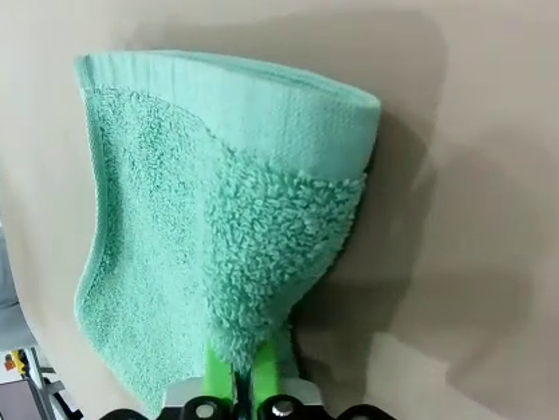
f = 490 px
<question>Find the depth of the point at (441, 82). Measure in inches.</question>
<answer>4.7</answer>
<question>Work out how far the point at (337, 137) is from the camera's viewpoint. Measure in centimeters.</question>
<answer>11.5</answer>
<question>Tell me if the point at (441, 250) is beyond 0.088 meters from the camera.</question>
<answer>Yes.</answer>
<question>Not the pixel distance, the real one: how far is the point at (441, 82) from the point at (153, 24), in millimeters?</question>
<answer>150</answer>
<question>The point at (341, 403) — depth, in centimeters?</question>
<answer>17.3</answer>
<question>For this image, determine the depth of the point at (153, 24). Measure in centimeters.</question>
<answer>21.5</answer>
